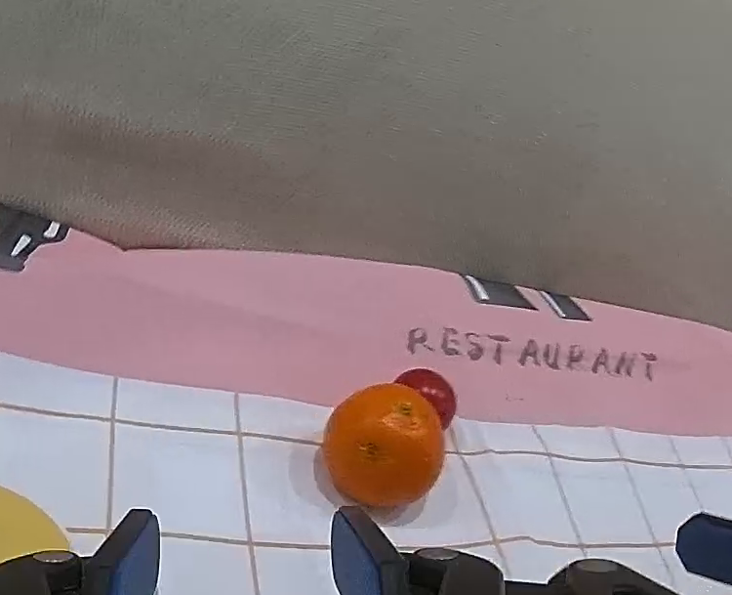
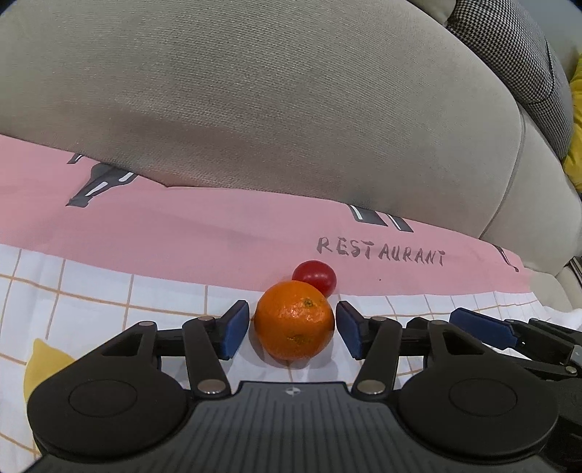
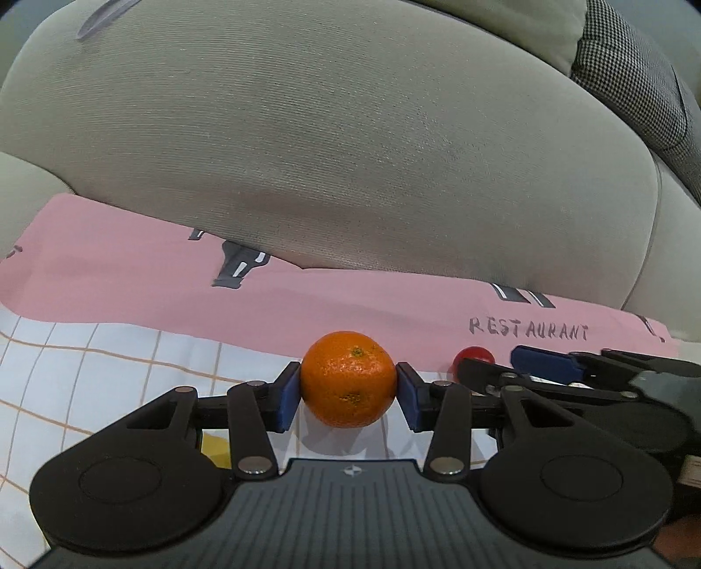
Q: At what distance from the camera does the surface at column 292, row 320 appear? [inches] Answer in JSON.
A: {"value_in": 8.1}
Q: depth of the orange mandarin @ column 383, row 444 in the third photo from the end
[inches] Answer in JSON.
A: {"value_in": 10.1}
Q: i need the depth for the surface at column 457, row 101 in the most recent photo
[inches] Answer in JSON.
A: {"value_in": 9.8}
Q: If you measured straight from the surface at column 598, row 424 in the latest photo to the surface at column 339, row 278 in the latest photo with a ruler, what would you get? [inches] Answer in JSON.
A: {"value_in": 7.9}
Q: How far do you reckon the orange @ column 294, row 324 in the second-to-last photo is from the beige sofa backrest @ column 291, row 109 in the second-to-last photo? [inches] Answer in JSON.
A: {"value_in": 7.4}
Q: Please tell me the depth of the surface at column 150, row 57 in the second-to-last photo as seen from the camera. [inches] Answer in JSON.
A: {"value_in": 6.7}
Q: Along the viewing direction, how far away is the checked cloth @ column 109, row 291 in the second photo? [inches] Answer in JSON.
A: {"value_in": 5.2}
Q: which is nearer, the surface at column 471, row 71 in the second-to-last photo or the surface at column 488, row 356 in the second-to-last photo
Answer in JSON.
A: {"value": "surface at column 488, row 356 in the second-to-last photo"}
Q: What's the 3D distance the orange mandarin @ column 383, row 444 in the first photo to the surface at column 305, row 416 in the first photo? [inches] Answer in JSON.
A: {"value_in": 1.8}
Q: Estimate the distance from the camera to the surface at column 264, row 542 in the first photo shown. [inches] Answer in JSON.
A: {"value_in": 9.3}
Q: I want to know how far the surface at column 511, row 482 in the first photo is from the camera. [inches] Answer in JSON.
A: {"value_in": 11.9}
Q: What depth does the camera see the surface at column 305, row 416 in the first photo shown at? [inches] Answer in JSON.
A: {"value_in": 11.5}
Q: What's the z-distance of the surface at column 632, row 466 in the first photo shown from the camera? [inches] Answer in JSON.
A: {"value_in": 13.5}
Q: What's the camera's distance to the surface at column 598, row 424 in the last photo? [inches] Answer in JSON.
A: {"value_in": 3.3}
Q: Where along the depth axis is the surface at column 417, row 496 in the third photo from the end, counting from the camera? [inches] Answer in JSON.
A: {"value_in": 10.4}
